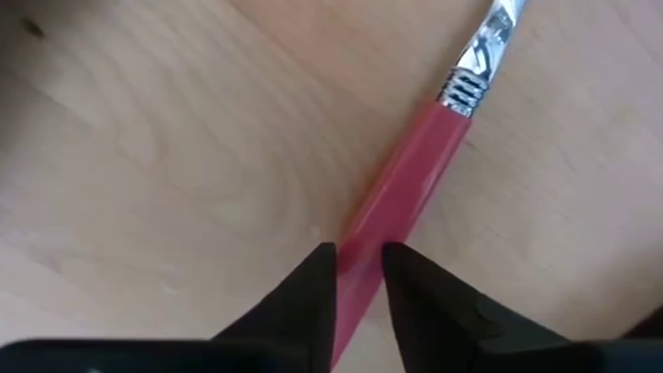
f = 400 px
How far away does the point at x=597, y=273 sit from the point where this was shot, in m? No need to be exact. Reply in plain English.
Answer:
The point at x=597, y=273 sits about 0.12 m away.
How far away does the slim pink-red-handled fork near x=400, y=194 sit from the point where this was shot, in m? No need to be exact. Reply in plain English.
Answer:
The slim pink-red-handled fork near x=400, y=194 sits about 0.10 m away.
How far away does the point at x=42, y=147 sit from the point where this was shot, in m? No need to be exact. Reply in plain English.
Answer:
The point at x=42, y=147 sits about 0.10 m away.
